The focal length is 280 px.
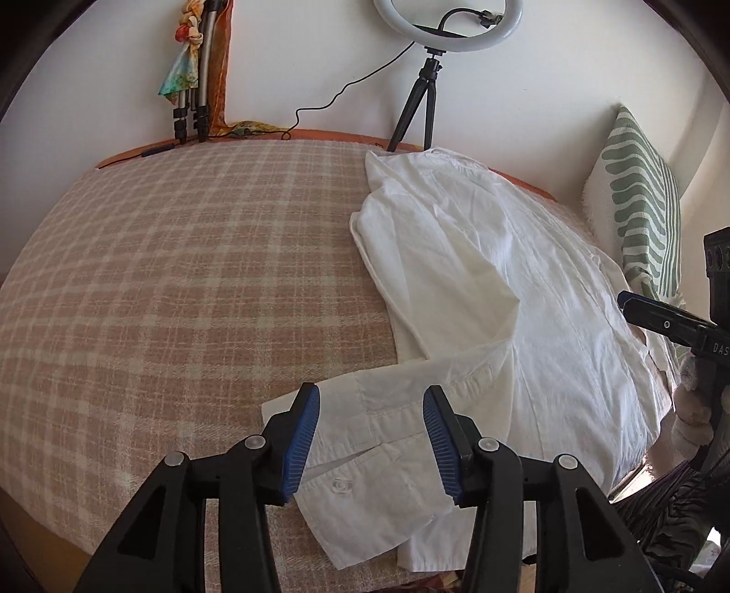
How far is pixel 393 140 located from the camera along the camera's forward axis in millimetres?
427

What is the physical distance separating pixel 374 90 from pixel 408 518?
0.62 metres

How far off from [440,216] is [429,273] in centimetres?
9.5

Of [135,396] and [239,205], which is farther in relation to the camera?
[239,205]

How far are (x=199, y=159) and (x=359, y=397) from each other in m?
0.42

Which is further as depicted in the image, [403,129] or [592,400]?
[403,129]

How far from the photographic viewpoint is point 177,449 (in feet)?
0.42

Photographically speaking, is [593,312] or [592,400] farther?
[593,312]

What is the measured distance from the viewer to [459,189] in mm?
373

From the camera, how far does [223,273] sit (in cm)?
21.1

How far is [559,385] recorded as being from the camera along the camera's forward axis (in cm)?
20.9

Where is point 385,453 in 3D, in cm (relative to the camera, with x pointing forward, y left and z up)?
(15.4, -1.0, -8.3)

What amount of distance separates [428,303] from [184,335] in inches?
7.76

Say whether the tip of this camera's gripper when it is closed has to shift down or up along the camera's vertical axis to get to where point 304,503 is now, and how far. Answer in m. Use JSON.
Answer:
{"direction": "down", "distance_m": 0.071}

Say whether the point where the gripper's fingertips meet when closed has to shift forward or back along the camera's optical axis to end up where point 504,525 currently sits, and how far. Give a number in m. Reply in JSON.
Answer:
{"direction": "back", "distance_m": 0.087}

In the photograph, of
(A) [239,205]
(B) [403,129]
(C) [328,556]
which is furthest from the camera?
(B) [403,129]

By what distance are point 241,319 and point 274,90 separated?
0.47 m

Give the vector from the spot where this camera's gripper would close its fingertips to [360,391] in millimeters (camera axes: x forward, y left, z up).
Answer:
(38, 5, -12)

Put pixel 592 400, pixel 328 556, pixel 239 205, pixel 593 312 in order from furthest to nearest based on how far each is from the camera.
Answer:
pixel 593 312 → pixel 239 205 → pixel 592 400 → pixel 328 556

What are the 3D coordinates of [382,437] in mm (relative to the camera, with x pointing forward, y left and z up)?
(159, -8, -74)

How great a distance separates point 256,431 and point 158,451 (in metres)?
0.07

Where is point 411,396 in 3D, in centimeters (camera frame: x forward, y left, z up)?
(17.4, -2.7, -5.2)

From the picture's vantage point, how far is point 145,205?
24.7 centimetres

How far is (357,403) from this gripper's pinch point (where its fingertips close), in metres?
0.04

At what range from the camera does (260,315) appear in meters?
0.20

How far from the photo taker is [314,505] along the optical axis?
131 millimetres

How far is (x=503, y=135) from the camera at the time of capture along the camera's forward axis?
506 millimetres
